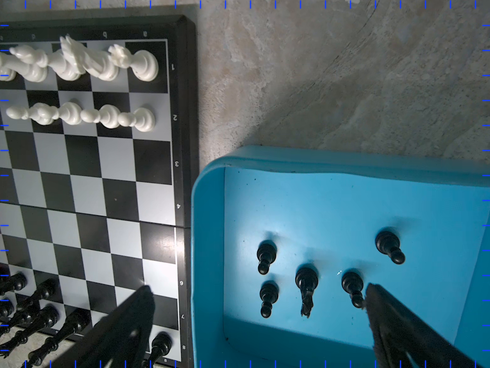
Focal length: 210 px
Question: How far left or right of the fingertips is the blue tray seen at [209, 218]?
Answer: left by 3.0 centimetres

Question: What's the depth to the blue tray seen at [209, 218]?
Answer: 14.1 centimetres

